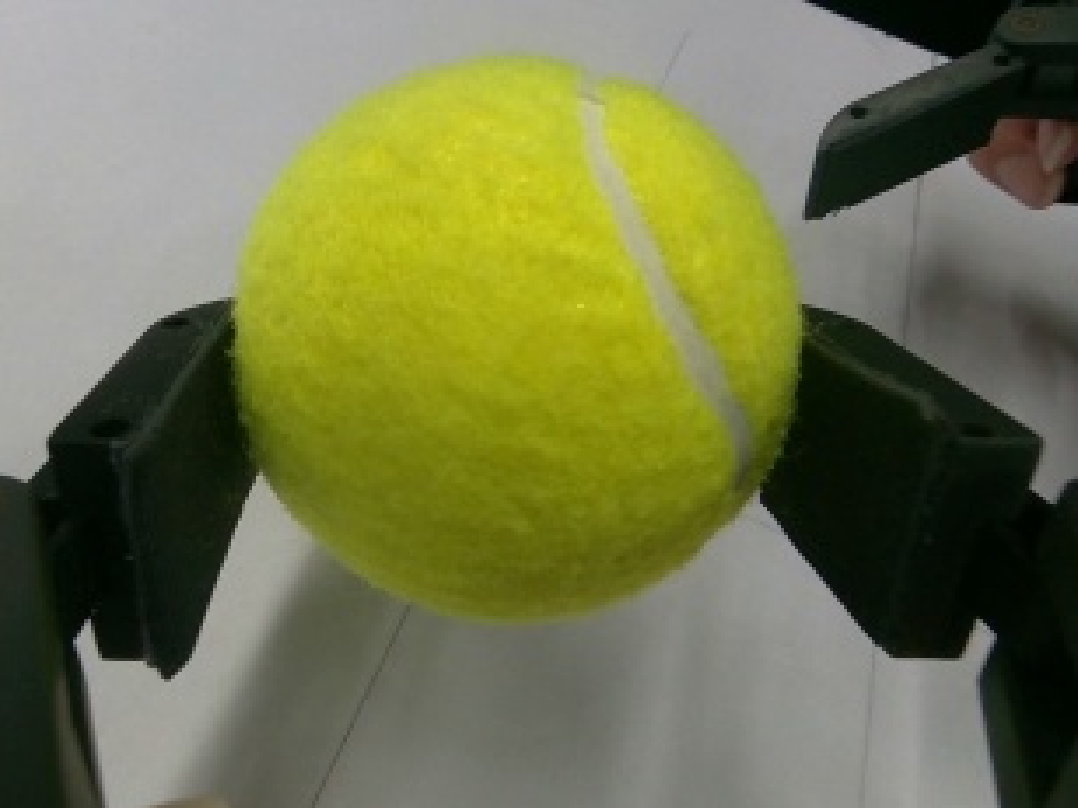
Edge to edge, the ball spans 0.060 meters.
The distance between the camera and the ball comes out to 0.068 meters.
